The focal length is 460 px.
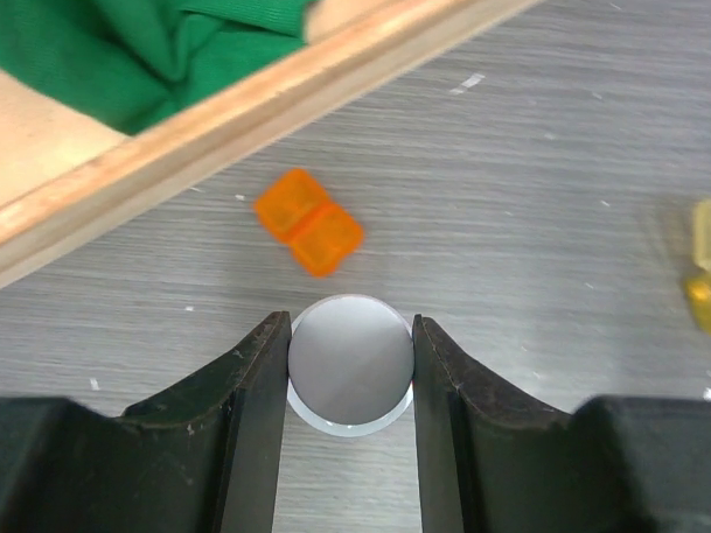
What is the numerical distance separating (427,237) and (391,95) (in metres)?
0.09

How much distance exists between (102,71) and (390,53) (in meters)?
0.15

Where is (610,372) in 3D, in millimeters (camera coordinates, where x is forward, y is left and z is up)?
(271, -152, -64)

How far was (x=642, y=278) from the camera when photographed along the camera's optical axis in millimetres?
279

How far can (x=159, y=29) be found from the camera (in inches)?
8.59

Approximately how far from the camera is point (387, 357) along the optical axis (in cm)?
13.9

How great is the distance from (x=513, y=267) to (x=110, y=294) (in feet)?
0.79

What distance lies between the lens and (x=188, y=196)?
0.28 m

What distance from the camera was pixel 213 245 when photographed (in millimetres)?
273

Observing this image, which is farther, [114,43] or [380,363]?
[114,43]

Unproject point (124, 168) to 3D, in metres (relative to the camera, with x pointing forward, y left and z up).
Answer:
(0.225, 0.114, 0.048)

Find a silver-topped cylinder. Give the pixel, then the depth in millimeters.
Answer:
(350, 362), 138 millimeters

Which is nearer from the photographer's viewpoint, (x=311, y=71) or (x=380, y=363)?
(x=380, y=363)

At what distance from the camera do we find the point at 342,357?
0.14 m

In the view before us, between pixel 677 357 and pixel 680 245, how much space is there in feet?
0.23

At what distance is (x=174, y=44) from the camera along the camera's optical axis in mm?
243

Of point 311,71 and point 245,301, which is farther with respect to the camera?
point 245,301

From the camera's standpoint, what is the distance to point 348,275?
10.77 inches
